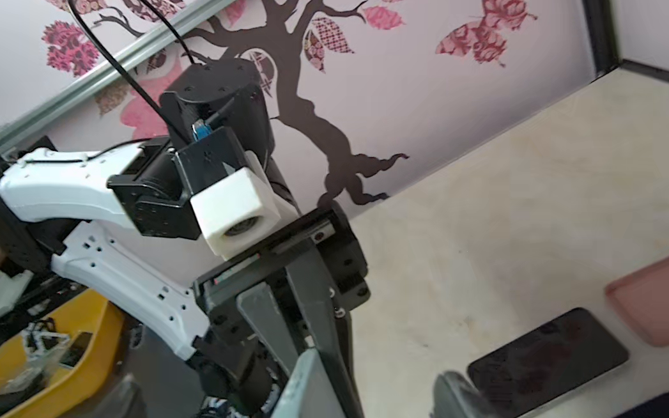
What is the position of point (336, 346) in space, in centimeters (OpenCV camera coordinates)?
(-0.1, 6.2, 22.4)

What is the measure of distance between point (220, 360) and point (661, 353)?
45.3 cm

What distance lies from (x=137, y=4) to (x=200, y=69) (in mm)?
450

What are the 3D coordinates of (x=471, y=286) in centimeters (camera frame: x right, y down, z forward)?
(17.6, 9.0, 61.0)

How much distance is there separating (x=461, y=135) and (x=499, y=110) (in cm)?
8.4

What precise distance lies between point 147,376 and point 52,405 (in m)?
0.168

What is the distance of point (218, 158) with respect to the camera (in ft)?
0.627

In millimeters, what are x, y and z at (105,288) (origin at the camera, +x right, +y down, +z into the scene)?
(-270, 85, 490)

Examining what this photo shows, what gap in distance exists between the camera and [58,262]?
0.466 m

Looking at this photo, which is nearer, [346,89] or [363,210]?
[346,89]

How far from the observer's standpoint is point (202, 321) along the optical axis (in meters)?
0.524

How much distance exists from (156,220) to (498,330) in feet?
1.358

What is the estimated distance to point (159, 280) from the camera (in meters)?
0.512

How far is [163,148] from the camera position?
34.7cm

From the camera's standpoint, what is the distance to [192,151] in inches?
7.56

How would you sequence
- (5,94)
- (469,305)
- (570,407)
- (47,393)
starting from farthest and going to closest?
(47,393) → (5,94) → (469,305) → (570,407)

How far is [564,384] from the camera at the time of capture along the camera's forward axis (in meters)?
0.475

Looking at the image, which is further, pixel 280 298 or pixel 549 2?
pixel 549 2

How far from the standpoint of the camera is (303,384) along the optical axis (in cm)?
14.8

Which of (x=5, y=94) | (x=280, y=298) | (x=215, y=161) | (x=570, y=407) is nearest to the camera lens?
(x=215, y=161)

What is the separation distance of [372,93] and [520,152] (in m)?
0.266

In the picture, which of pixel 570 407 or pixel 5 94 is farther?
pixel 5 94

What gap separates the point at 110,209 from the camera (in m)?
0.366
